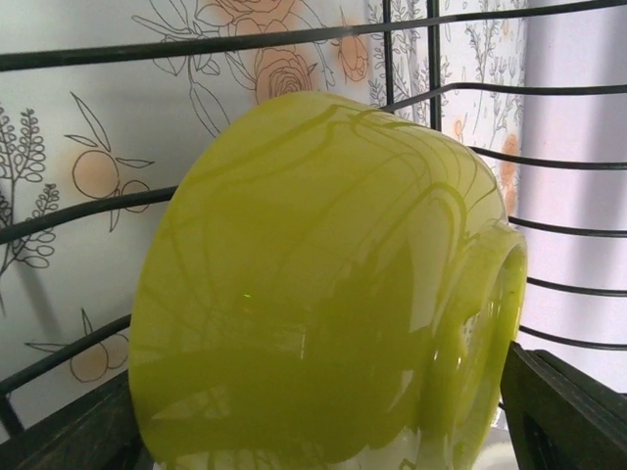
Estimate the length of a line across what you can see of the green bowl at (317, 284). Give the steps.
Physical size ~ 8.3 cm
Edges: (140, 281), (525, 281)
Apparent size = 525 - 140 = 385 px
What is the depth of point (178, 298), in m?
0.072
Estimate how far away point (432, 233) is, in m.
0.077
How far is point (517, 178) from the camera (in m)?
0.348
